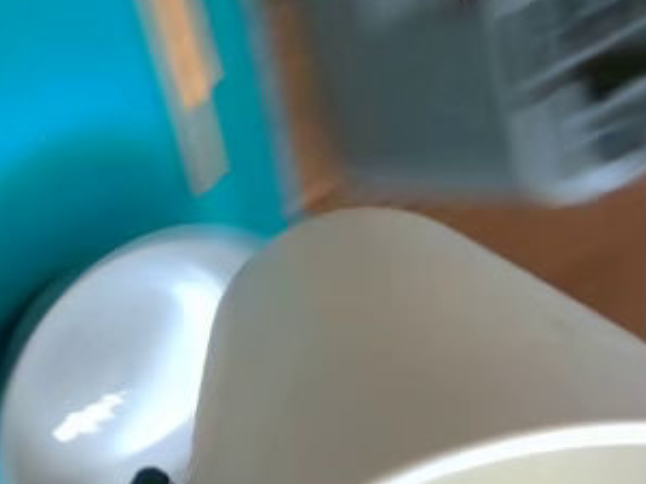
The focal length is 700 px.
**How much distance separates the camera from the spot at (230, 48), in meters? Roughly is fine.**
About 0.26 m.

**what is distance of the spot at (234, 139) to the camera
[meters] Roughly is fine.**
It's 0.27 m away.

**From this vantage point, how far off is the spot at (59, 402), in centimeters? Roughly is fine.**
It's roughly 23 cm from the lens.

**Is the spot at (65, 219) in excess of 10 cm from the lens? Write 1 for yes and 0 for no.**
1

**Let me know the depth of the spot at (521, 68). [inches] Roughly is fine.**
It's 9 in away.

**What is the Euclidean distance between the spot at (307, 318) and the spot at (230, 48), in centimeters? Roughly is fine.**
Around 19 cm.

